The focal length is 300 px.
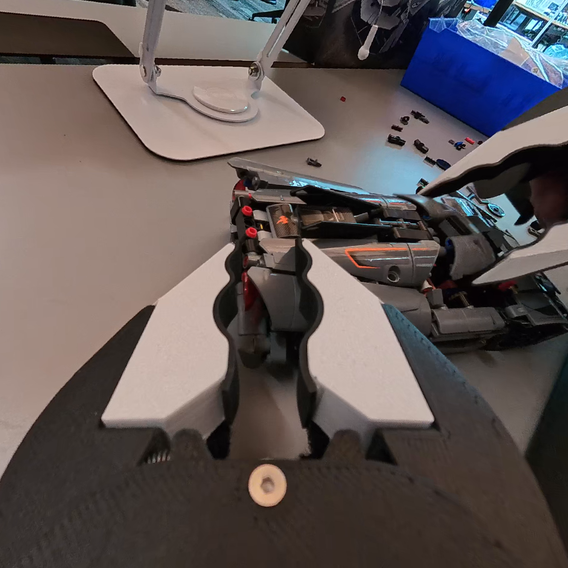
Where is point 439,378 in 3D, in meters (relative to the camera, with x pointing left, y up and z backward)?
(-0.036, -0.022, -0.074)

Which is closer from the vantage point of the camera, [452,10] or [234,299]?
[234,299]

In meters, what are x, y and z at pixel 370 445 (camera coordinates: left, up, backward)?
(-0.018, -0.034, -0.066)

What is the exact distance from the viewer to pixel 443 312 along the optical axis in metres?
0.181

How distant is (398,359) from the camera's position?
3.07 inches

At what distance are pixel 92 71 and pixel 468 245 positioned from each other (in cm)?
38.5

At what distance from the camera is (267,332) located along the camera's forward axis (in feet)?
0.466

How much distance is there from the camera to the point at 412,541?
0.045 m

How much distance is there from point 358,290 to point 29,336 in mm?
163

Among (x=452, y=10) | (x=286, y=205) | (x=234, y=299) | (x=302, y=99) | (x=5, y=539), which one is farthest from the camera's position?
(x=452, y=10)

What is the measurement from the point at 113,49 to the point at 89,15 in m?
0.096

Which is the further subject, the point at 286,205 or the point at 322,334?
the point at 286,205

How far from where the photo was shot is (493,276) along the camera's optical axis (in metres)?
0.190

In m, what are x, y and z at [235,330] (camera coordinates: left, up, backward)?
(0.029, -0.027, -0.178)

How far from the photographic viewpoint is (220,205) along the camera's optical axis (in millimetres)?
247

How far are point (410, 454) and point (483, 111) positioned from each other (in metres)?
0.679

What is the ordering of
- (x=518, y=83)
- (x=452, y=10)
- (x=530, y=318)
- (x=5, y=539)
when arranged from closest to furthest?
1. (x=5, y=539)
2. (x=530, y=318)
3. (x=518, y=83)
4. (x=452, y=10)

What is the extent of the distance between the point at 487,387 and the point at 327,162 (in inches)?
10.23

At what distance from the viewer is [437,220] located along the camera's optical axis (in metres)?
0.207

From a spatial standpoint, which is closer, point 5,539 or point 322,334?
point 5,539

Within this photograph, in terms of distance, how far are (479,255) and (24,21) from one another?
50.4 cm

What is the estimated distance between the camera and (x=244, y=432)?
15.8 centimetres

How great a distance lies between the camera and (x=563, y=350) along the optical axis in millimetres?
281
